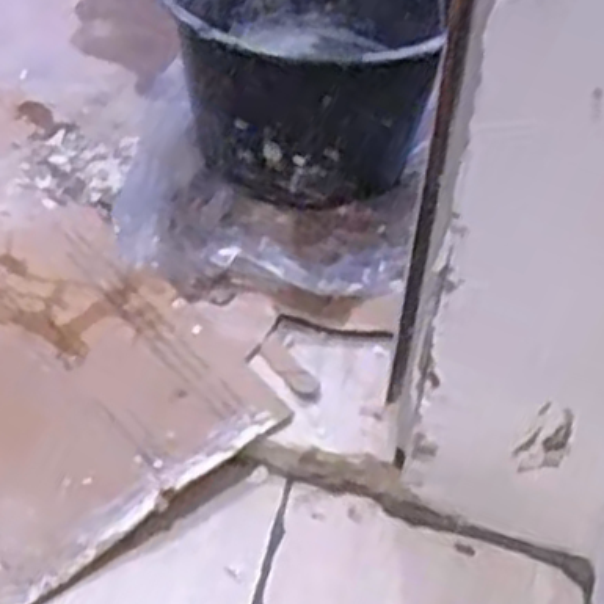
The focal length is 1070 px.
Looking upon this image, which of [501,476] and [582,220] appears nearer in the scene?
[582,220]

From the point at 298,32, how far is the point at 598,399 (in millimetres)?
535

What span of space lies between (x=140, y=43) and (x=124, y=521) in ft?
2.178

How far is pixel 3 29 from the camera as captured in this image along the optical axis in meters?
1.227

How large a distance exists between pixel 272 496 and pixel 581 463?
0.669 ft

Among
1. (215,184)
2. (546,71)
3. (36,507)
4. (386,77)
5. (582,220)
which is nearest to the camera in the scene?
(546,71)

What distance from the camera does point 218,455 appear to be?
0.727 m

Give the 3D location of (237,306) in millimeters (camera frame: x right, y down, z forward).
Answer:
(-50, 3, 834)

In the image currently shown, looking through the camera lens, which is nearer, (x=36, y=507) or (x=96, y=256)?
(x=36, y=507)

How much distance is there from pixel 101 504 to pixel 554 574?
0.289 meters

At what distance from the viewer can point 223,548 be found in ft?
2.315

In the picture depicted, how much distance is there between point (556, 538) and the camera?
0.706 m

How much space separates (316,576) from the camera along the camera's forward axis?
706 mm

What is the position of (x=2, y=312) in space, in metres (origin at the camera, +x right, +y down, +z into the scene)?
(-0.226, 0.008, 0.806)

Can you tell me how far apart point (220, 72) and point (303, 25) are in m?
0.175

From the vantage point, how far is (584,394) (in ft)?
2.126

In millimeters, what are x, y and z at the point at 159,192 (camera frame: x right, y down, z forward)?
(-122, -94, 911)

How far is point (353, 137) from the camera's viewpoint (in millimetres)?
852

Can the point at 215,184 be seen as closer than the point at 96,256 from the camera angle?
No

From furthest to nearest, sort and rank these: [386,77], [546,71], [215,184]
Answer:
[215,184] > [386,77] > [546,71]

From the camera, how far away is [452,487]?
719mm

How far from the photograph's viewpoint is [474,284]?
2.074 feet

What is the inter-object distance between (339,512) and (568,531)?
0.147 m
